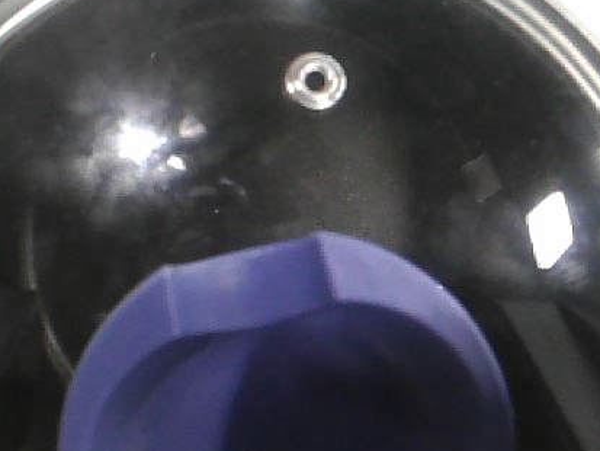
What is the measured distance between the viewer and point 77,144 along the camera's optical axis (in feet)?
0.656

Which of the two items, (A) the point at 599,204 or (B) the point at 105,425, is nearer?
(B) the point at 105,425

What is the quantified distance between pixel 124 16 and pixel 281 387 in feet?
0.323

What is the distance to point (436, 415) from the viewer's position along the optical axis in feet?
0.325

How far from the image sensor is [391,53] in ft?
0.607

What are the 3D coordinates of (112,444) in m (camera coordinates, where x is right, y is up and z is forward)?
(-0.024, -0.028, 0.094)

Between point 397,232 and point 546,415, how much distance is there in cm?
13.8

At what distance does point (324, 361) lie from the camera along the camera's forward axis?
9.7cm

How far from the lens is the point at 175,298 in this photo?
0.091 metres

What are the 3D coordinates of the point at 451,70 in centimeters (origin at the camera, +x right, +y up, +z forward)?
(3.7, 3.8, 17.4)

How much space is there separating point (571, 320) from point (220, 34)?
12.8 cm

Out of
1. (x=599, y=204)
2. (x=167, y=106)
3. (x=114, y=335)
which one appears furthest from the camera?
(x=167, y=106)

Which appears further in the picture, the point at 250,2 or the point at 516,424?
the point at 250,2

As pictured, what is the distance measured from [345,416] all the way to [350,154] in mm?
131

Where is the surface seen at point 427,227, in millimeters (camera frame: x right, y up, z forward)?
(39, -1, 220)

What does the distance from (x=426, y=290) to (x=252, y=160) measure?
5.22 inches

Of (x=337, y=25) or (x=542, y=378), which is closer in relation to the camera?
(x=542, y=378)

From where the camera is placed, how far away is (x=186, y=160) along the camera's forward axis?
21.3 cm

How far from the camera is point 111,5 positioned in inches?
5.87

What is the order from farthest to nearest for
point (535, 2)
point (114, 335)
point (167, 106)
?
point (167, 106)
point (535, 2)
point (114, 335)

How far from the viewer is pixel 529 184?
0.184 metres

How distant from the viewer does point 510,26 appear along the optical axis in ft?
0.469

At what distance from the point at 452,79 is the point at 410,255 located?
65mm
